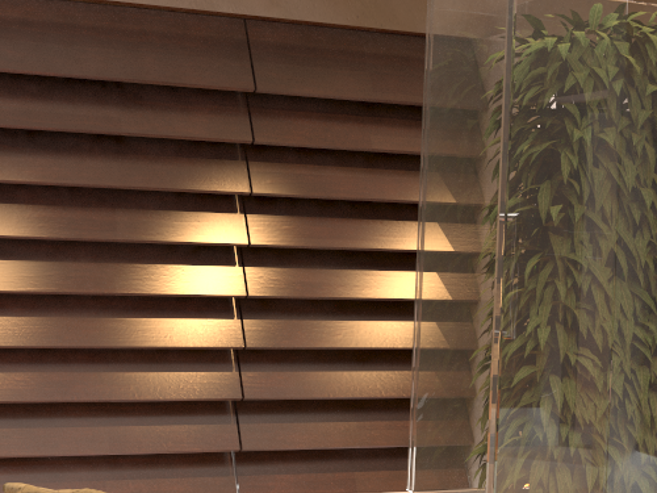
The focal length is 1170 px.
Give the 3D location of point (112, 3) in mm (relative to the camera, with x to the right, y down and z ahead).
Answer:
(-784, -882, 4177)

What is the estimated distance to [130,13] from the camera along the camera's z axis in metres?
4.22

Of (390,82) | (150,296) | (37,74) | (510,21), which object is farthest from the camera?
(390,82)

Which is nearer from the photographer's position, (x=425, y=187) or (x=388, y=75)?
(x=425, y=187)

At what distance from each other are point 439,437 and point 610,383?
386mm

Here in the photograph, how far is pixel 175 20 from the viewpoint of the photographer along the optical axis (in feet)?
14.1

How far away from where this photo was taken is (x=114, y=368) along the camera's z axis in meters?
4.15

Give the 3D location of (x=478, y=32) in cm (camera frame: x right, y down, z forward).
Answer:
(32, -46, 251)

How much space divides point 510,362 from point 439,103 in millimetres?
619

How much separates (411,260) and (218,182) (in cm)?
88

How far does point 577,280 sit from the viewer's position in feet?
8.20

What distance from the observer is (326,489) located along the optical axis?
14.6 ft

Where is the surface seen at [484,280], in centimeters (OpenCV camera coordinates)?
(32, 7, 246)

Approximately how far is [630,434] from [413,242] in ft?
6.77

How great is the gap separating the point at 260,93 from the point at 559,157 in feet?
6.86

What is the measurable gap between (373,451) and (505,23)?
2.53 metres

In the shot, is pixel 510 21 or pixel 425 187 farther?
pixel 425 187

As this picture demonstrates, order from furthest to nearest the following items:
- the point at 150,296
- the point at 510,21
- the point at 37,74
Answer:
the point at 150,296 → the point at 37,74 → the point at 510,21

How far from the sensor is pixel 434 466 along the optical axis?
2.64 meters

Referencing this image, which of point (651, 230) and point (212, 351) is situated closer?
point (651, 230)

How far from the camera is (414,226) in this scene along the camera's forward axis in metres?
4.60

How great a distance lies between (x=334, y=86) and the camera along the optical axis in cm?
442

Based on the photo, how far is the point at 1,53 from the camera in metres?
3.93
